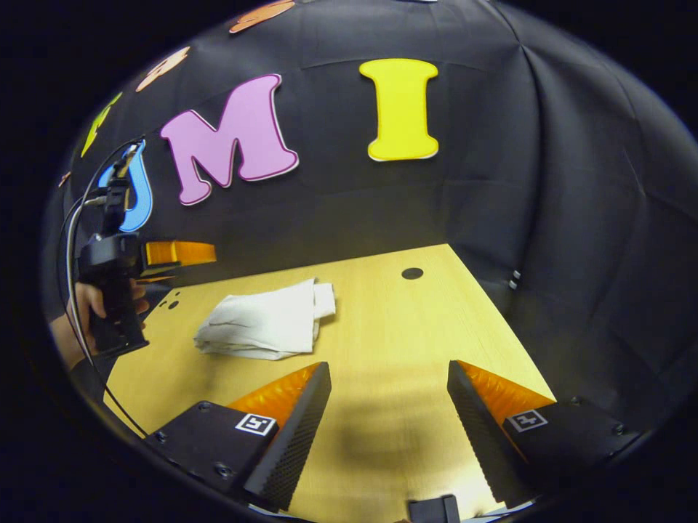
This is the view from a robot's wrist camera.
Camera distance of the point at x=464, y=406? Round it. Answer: 9 cm
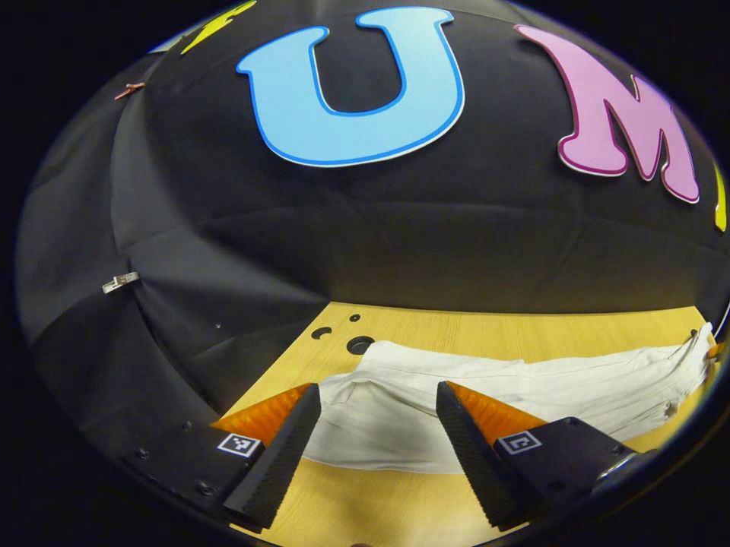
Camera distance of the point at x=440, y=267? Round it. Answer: 37 cm
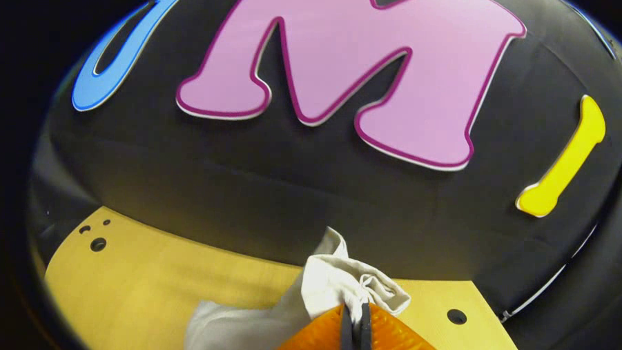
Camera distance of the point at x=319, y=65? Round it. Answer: 19 cm
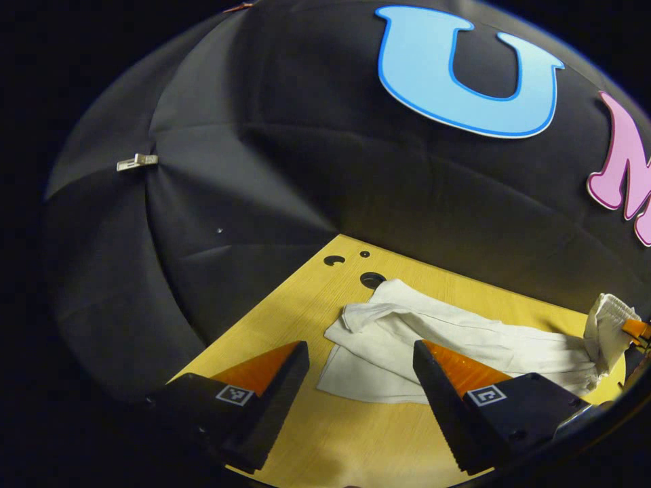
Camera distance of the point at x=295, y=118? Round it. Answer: 33 cm
